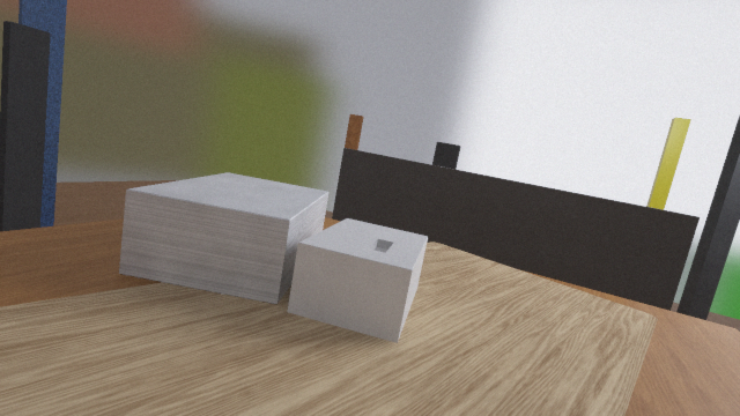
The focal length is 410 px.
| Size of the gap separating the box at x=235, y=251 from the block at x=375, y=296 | 11 mm |
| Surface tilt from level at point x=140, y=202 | 90 deg |
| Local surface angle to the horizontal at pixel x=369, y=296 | 90 deg |
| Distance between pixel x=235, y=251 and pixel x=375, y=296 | 107 mm |
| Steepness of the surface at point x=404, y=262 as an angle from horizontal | 2 deg |
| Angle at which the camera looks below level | 9 deg |
